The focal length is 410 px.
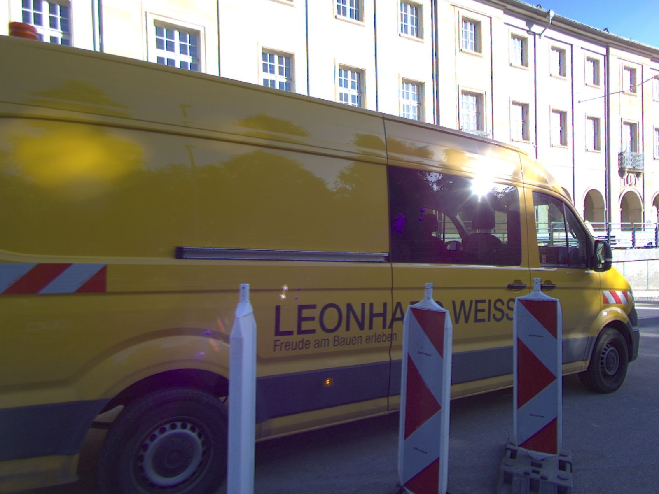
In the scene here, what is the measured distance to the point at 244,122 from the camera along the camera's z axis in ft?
8.37

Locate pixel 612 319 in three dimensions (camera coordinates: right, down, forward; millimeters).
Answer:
(3288, 813, 4511)

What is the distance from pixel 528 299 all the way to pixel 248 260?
6.17 ft

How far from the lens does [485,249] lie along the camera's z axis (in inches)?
126

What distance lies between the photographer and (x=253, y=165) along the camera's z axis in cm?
256

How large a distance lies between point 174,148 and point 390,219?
4.85 ft

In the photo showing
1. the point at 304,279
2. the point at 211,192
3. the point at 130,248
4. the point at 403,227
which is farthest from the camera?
the point at 403,227

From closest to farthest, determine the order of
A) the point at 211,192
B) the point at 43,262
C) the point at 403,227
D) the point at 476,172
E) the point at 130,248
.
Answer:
the point at 43,262 → the point at 130,248 → the point at 211,192 → the point at 403,227 → the point at 476,172

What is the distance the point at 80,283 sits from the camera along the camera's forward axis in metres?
2.04

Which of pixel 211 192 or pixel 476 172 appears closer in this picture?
pixel 211 192

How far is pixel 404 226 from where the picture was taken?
119 inches

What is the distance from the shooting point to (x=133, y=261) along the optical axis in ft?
7.27

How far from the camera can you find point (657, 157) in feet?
91.3

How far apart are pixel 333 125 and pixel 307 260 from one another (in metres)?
0.94

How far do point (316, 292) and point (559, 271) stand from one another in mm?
2646

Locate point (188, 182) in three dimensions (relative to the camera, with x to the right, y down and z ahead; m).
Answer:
(-0.80, -0.36, 2.39)

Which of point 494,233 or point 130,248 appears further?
point 494,233

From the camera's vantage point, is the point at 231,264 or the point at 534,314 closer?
the point at 231,264

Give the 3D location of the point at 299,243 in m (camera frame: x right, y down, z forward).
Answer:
(-0.19, -0.03, 2.66)

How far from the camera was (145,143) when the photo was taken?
7.53 ft

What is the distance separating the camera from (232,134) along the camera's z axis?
8.27ft

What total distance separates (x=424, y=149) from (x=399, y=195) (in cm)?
55

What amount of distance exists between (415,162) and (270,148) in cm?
118
